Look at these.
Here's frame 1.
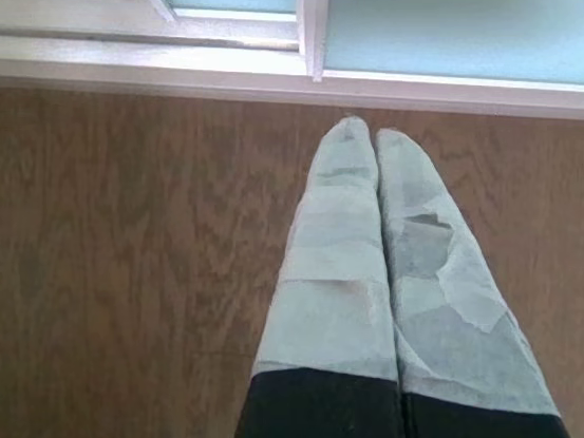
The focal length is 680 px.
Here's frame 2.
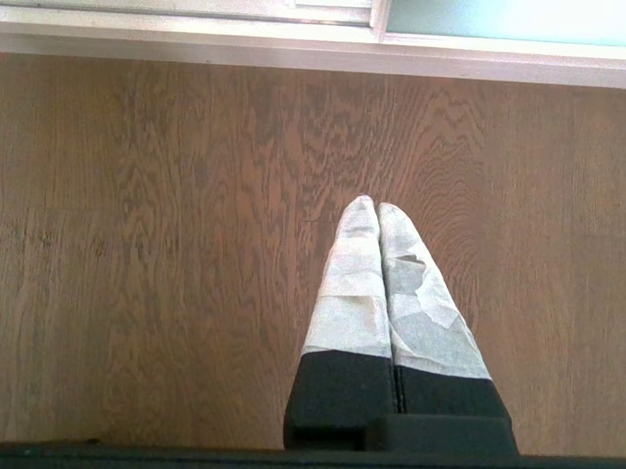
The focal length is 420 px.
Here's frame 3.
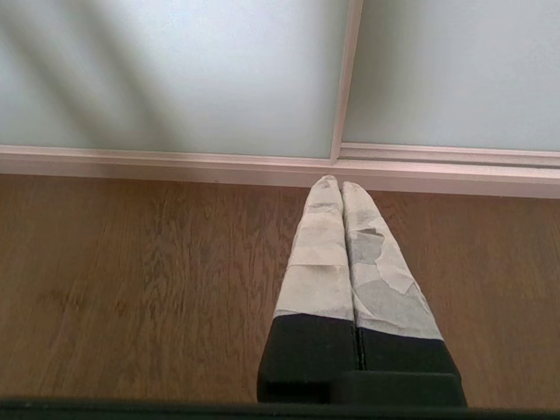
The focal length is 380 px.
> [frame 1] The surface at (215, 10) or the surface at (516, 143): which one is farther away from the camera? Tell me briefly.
Looks like the surface at (516, 143).
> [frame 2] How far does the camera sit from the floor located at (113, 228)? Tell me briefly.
It's 59.5 centimeters away.
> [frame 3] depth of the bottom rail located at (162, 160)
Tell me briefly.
Somewhere near 75.0 centimeters.
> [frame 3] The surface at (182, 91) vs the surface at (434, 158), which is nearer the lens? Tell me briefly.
The surface at (182, 91) sits closer.
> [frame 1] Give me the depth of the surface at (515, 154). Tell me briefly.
Around 57.4 centimeters.
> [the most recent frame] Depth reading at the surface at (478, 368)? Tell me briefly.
Its depth is about 61.9 centimeters.
